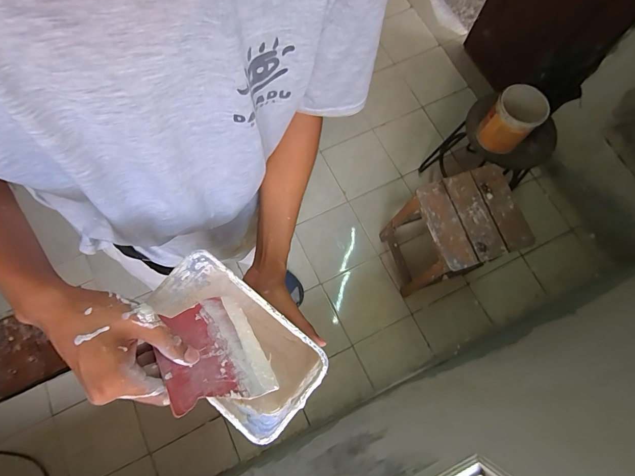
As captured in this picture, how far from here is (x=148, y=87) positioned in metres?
0.222

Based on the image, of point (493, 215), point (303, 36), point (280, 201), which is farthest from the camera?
point (493, 215)

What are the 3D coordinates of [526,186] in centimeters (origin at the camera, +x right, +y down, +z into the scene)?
(112.1, -27.4, 179.1)

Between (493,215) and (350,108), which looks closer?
(350,108)

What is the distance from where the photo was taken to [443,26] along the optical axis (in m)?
2.043

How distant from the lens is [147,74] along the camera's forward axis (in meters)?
0.214

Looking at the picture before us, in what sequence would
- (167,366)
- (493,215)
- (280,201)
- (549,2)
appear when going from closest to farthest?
(167,366)
(280,201)
(493,215)
(549,2)

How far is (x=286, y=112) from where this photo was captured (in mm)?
338

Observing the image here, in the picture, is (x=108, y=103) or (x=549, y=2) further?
(x=549, y=2)

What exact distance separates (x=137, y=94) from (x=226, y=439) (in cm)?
154.0

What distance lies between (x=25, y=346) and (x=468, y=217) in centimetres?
194.7

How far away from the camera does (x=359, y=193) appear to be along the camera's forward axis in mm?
1676

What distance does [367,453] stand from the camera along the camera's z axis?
0.910 m

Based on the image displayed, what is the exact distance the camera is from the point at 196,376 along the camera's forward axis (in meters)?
0.313

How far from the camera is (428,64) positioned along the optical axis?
1.986 metres

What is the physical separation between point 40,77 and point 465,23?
2.438 metres

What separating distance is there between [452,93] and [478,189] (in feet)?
3.394

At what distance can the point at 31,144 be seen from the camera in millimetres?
255

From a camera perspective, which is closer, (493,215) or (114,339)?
(114,339)

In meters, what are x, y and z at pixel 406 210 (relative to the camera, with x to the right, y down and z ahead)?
(0.328, -0.101, 1.232)

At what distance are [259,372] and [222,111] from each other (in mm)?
257

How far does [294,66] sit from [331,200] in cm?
139.7

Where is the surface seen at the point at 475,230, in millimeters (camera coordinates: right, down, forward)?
(513, -24, 1080)
